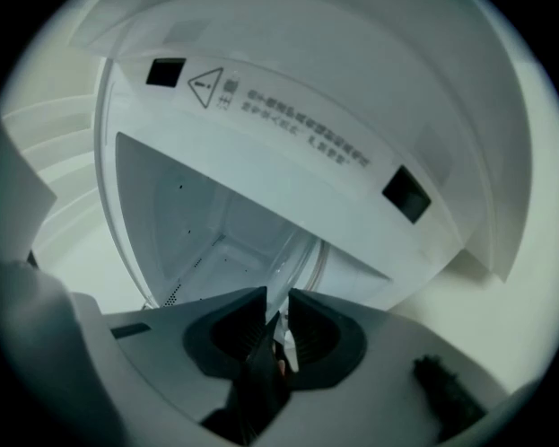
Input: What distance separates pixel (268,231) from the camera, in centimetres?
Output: approx. 34.5 cm
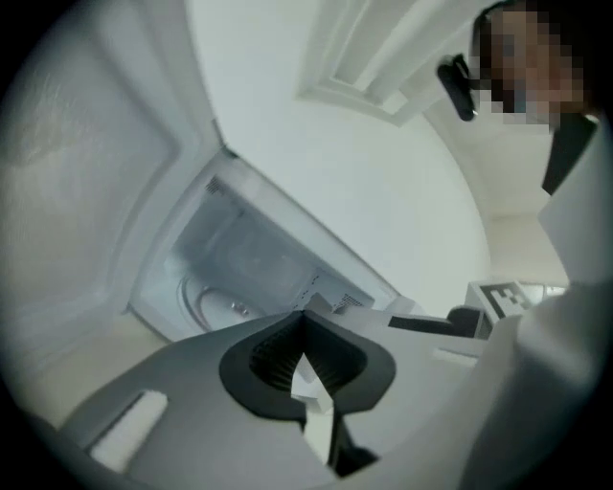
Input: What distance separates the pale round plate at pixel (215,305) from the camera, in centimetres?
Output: approx. 25.0 cm
